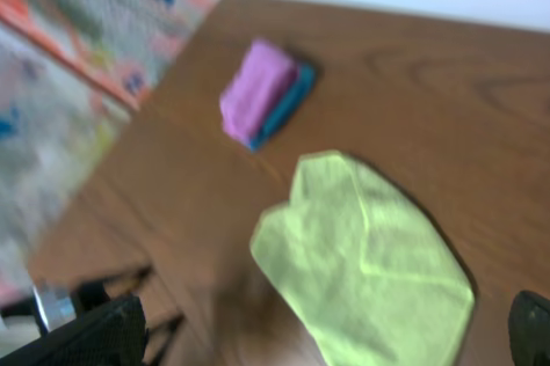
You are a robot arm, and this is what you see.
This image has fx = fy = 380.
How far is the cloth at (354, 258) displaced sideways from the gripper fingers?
right by 4.1cm
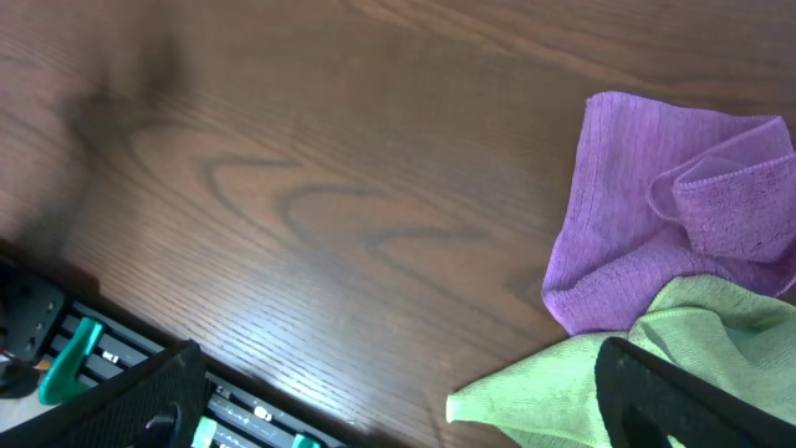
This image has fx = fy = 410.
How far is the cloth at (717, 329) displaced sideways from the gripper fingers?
right by 23.5cm
